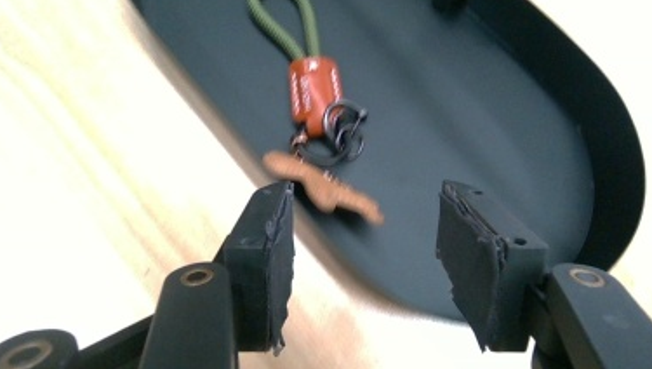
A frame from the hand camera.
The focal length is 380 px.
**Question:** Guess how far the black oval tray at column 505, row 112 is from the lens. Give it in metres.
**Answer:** ~0.201 metres

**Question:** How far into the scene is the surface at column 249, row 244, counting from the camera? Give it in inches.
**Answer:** ~2.9 inches

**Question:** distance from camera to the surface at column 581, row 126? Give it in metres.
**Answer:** ~0.194 metres

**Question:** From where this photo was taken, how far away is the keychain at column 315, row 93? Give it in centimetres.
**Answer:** ~19.4 centimetres

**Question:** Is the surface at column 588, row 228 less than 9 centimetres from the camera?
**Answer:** no

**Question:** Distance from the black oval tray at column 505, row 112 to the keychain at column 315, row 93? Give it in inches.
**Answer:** ~4.0 inches

